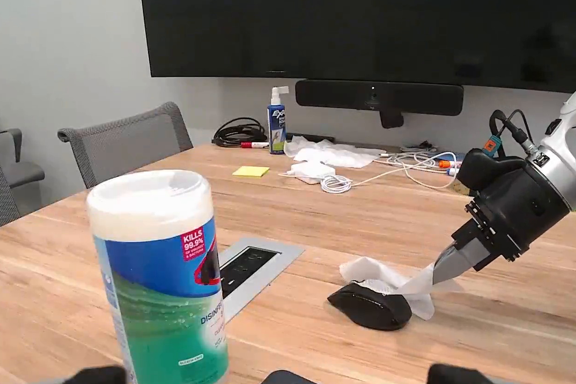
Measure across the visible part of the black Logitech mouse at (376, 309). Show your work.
True span ≈ 10.3 cm
Edge pixels: (328, 296), (410, 318)
Span in the image = √((410 - 328)² + (318 - 296)²) = 85 px
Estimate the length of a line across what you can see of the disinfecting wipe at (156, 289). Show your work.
True span ≈ 9.8 cm
Edge pixels: (108, 298), (220, 279)
Span in the image = √((220 - 108)² + (298 - 279)²) = 114 px
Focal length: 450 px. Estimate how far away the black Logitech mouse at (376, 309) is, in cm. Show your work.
Depth = focal length × true span / span in the image = 450 × 10.3 / 85 = 54.5 cm
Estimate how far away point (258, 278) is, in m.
0.665
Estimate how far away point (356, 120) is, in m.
1.396
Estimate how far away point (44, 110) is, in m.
2.094
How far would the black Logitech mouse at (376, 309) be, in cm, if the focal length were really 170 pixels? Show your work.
Depth = focal length × true span / span in the image = 170 × 10.3 / 85 = 20.6 cm
